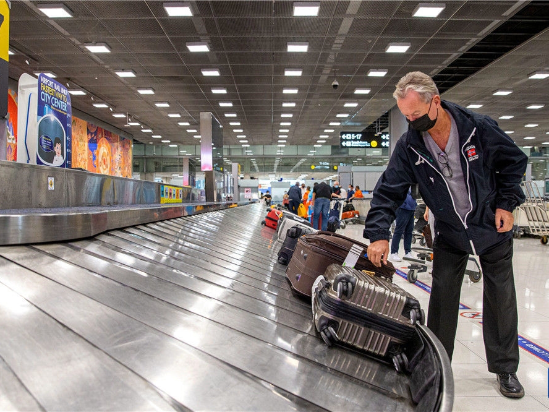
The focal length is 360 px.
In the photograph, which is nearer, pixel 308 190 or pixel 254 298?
pixel 254 298

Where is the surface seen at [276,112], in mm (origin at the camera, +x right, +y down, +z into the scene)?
(96, -3720, 14232)

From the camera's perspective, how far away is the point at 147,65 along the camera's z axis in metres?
9.39

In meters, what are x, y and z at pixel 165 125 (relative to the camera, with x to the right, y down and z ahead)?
(-5.08, -3.76, 17.02)

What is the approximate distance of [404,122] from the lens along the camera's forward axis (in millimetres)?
13042

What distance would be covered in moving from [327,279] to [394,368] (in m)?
0.42

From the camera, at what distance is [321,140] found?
831 inches

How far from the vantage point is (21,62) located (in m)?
9.33

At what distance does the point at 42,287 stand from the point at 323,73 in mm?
9757

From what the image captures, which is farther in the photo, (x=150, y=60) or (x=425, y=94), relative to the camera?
(x=150, y=60)

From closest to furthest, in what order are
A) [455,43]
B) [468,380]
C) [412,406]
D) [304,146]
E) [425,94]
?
[412,406]
[425,94]
[468,380]
[455,43]
[304,146]

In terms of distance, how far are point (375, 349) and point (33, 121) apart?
3001mm

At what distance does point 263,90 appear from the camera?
11277 millimetres

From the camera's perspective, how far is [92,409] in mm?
719

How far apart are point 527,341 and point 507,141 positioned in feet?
5.34

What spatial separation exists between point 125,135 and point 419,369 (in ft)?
65.9

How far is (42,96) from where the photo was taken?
9.70 feet

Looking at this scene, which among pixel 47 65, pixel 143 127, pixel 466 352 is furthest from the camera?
pixel 143 127

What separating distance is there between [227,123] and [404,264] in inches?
484

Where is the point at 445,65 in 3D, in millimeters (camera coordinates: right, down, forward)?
(4404, -3604, 9069)

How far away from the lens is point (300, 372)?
1.06m

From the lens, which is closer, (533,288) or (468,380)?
(468,380)

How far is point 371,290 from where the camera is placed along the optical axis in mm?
1318
